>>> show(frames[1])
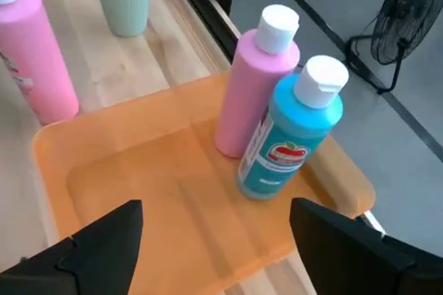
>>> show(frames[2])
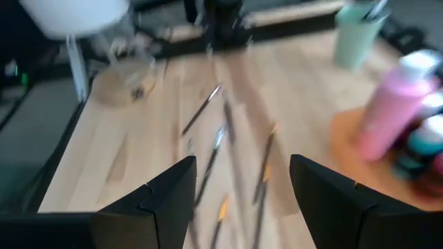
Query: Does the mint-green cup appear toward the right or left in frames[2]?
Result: Right
